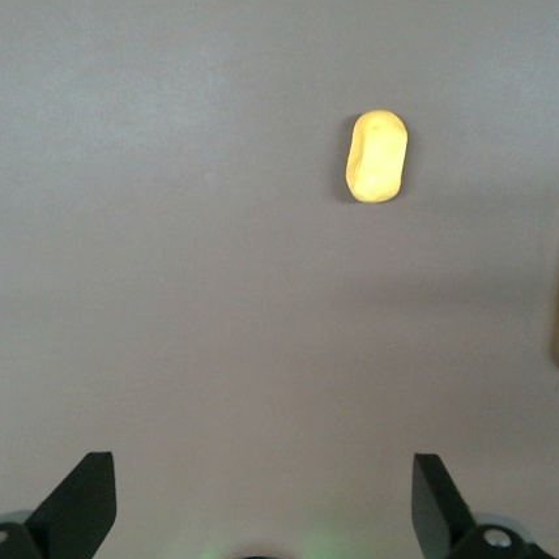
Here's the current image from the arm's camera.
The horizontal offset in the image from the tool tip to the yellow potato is 91 millimetres to the right.
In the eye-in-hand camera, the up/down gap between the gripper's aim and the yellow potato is 187 millimetres up.
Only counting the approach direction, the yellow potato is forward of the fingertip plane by 344 millimetres.
